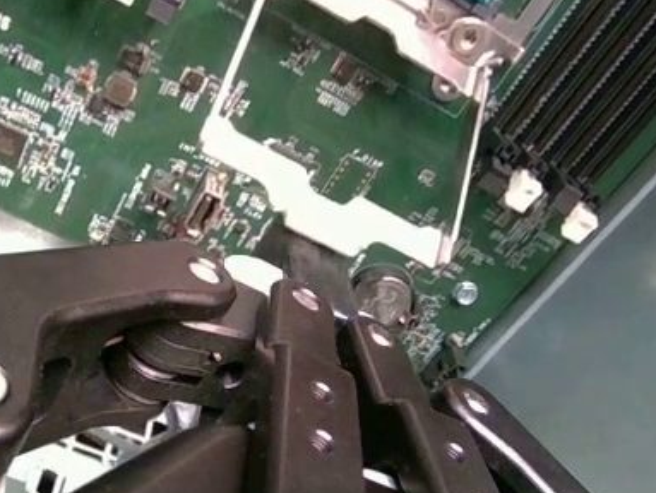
Tell me the distance between the camera and point [197, 296]. In inches, please. Format: JSON
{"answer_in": 4.1}
Tell me the distance between the camera and point [338, 279]. In inches, please. Format: JSON
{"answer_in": 5.9}
Tell me the distance between the camera and point [86, 28]. In inches, please. Format: JSON
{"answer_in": 6.8}
